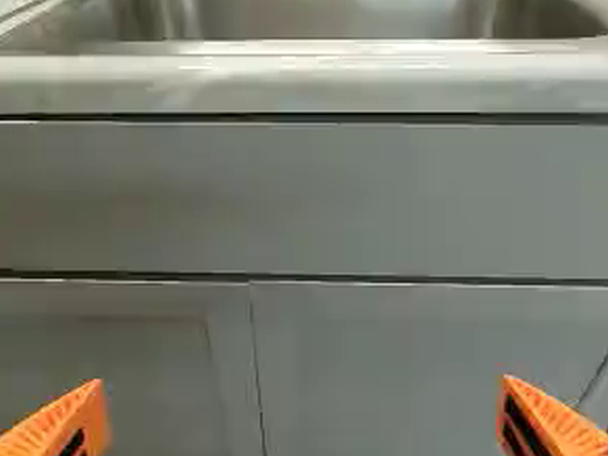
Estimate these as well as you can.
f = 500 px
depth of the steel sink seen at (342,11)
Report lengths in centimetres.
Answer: 79.5 cm
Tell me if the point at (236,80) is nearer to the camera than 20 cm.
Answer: No
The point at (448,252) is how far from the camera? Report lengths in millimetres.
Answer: 464 mm
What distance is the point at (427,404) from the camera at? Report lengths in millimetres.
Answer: 605 mm
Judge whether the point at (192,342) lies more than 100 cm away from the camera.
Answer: No
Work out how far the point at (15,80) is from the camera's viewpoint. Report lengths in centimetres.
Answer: 38.0 cm
